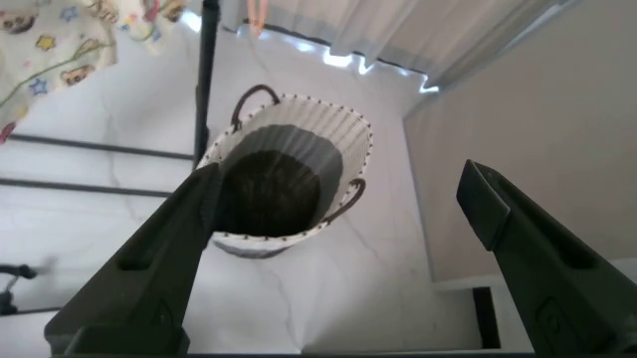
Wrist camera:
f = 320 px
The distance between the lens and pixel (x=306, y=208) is 1.123 m.
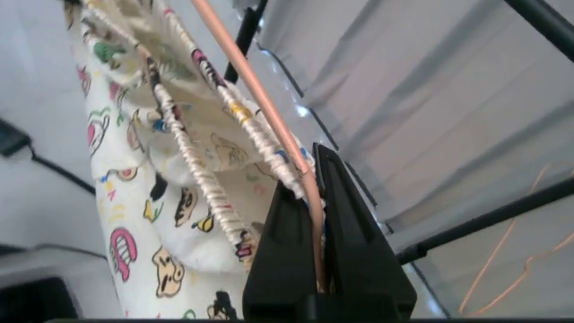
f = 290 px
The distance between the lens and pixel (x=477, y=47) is 1.061 m.
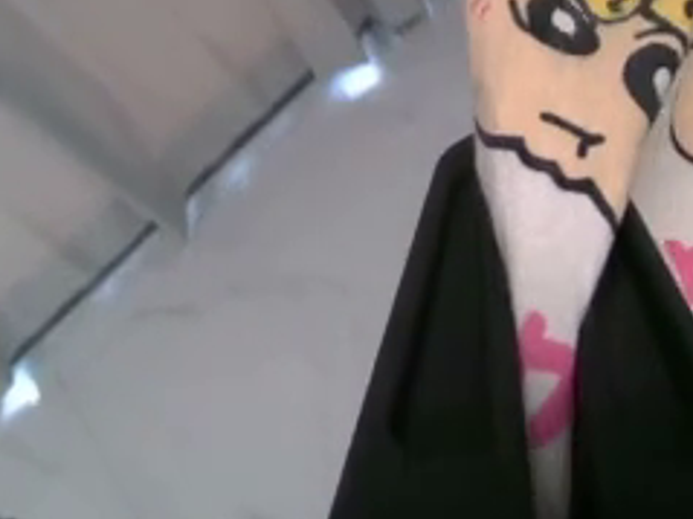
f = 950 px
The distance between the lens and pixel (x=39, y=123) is 1.449 m.
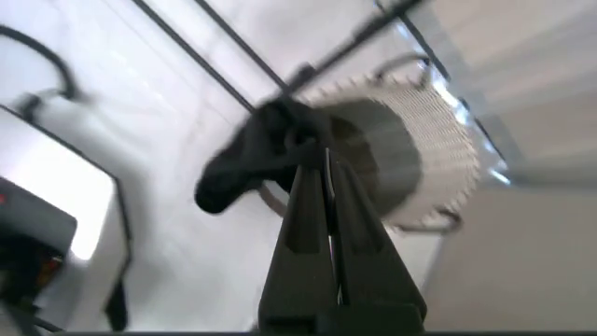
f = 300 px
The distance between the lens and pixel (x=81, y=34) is 0.756 m.
